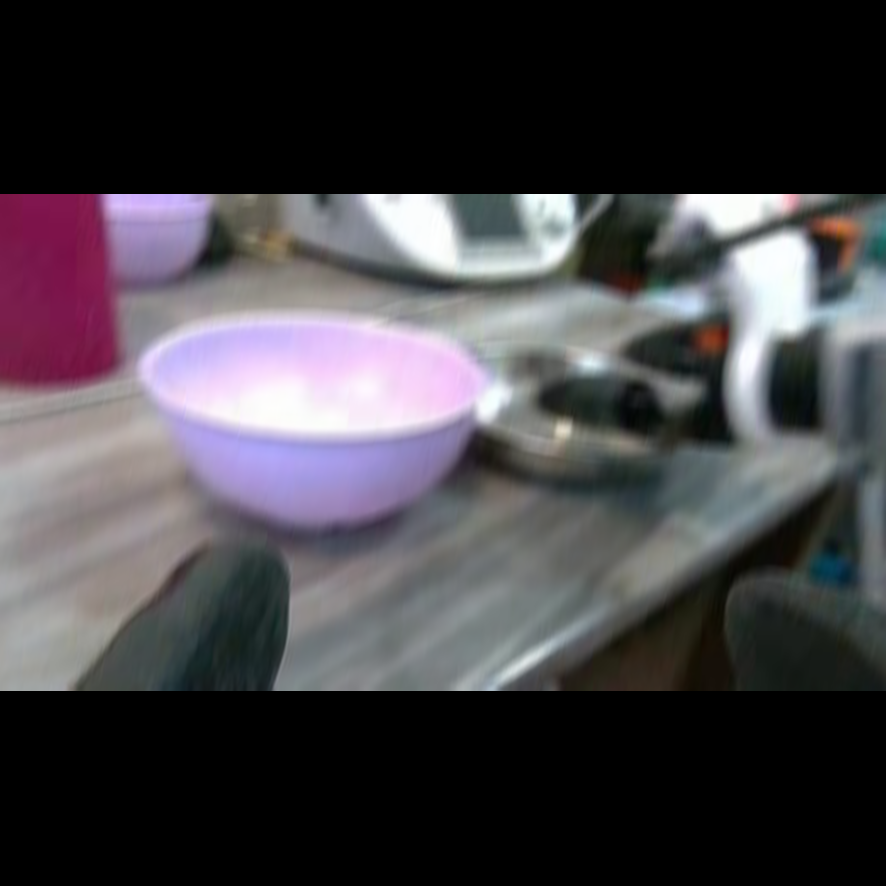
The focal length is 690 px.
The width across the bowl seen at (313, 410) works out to 120 millimetres.
